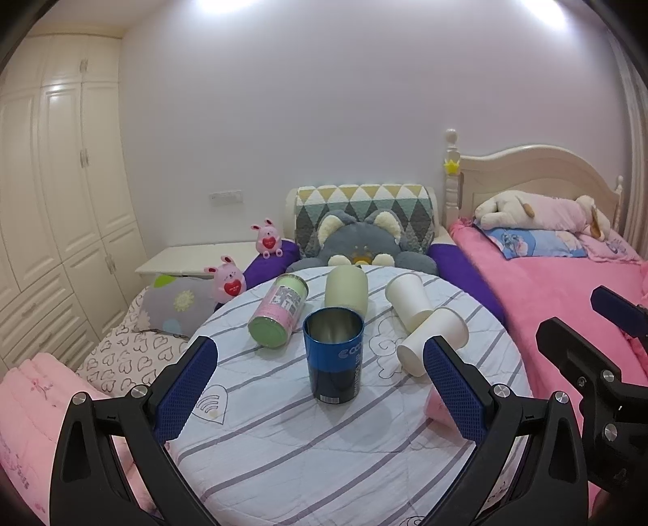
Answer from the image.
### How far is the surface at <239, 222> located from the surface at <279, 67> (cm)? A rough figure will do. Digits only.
94

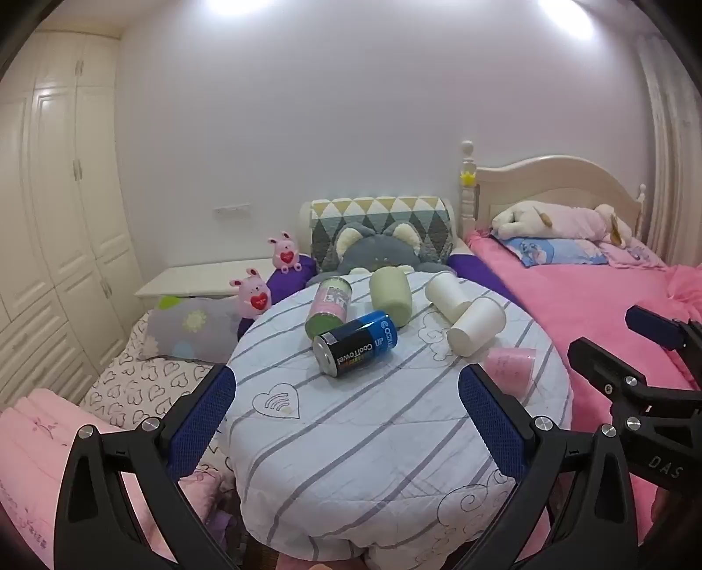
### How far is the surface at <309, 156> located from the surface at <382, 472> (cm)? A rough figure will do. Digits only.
133

